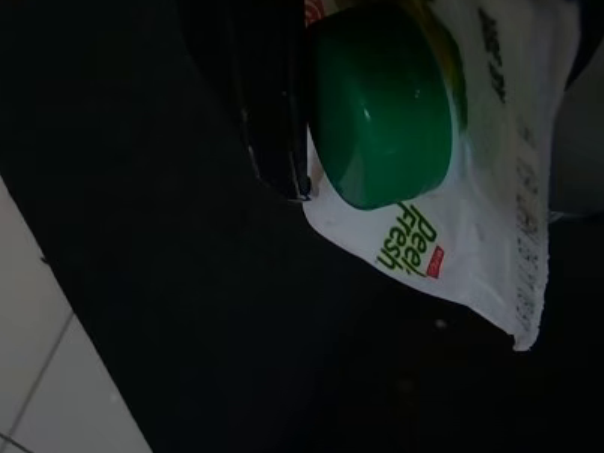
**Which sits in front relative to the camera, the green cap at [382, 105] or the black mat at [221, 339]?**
The green cap is closest.

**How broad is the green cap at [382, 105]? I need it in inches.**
roughly 0.8 in

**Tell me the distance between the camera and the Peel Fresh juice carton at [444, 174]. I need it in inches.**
I'd say 3.3 in.

